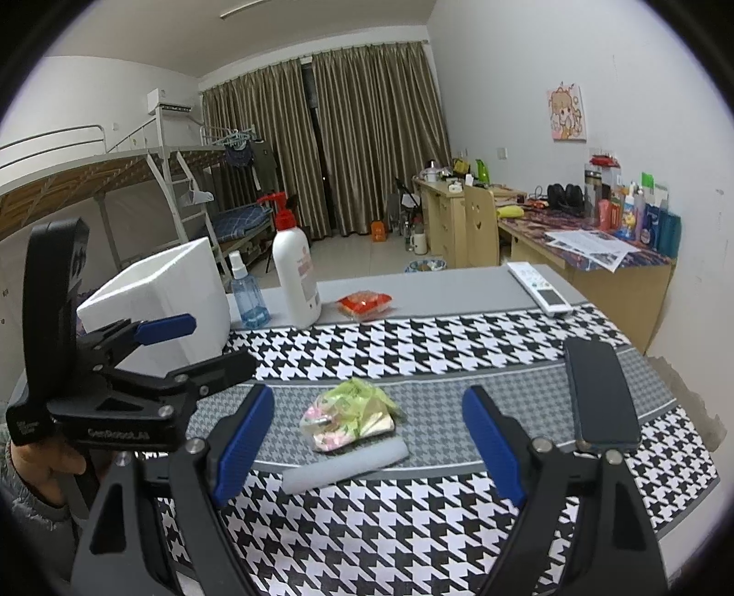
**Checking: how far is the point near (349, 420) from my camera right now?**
23.2 cm

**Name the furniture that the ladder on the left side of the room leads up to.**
A bunk bed

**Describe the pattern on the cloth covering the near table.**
Black and white houndstooth

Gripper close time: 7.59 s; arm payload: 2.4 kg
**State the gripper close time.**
The gripper close time is 7.59 s.

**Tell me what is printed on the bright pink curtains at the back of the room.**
The curtains at the back are not bright pink; they are a brownish olive colour.

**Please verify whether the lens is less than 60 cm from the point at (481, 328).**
yep

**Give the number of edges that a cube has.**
A cube has 12 edges.

